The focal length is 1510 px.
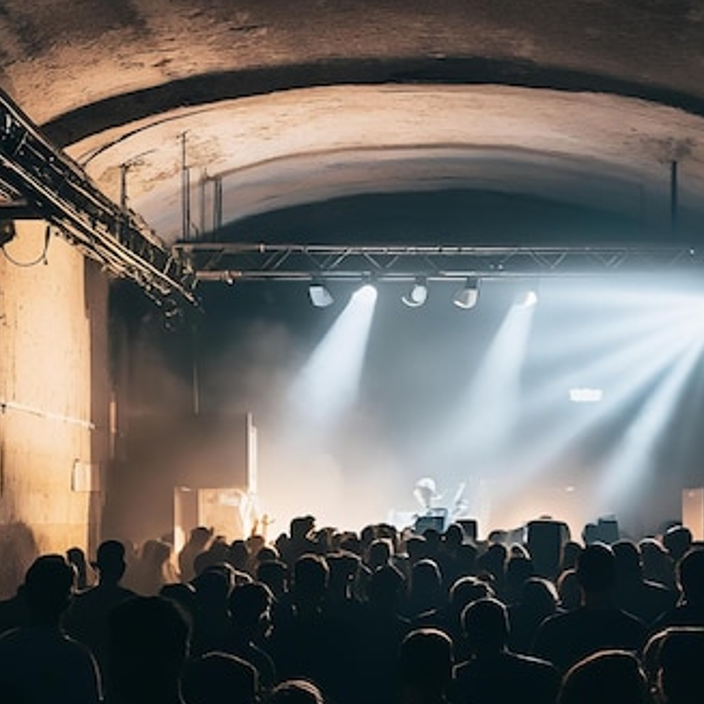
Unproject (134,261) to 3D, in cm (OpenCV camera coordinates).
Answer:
(-247, -102, 1743)

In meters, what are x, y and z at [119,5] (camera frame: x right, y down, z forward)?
(-1.99, -2.98, 13.27)

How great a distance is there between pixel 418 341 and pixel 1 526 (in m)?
14.8

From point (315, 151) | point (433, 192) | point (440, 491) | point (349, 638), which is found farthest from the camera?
point (440, 491)

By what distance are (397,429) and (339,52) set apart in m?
14.5

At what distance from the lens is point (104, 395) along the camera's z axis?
22014mm

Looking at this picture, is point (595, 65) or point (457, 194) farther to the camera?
point (457, 194)

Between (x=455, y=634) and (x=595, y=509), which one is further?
(x=595, y=509)

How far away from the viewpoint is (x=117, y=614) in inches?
157

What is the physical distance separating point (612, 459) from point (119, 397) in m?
9.84

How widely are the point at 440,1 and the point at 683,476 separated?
1525 centimetres

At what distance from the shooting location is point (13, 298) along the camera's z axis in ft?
54.5

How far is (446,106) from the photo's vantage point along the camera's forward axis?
18.3 metres

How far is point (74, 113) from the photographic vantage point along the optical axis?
15949mm

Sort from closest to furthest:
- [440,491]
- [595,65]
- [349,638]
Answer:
1. [349,638]
2. [595,65]
3. [440,491]

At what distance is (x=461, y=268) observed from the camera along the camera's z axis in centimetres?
2131

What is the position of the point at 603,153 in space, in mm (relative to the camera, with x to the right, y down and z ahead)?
(3310, -2599, 19806)

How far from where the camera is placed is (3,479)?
1593 cm

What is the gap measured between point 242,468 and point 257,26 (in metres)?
9.35

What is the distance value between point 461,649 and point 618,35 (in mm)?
7658

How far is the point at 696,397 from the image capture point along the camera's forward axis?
27.4 meters

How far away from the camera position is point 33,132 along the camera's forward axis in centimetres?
1254

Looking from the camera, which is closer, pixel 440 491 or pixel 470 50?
pixel 470 50
